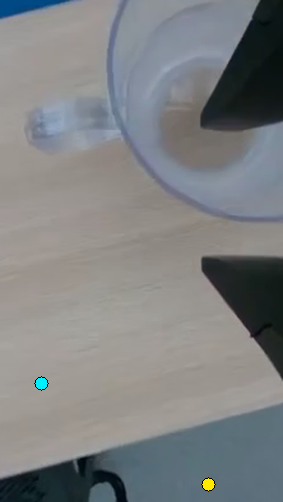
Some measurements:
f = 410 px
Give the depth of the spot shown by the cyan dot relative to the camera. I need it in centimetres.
Roughly 18.7 cm

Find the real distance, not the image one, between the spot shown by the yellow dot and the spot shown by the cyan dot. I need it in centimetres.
Roughly 127.4 cm

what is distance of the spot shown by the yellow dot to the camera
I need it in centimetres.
Roughly 126.2 cm

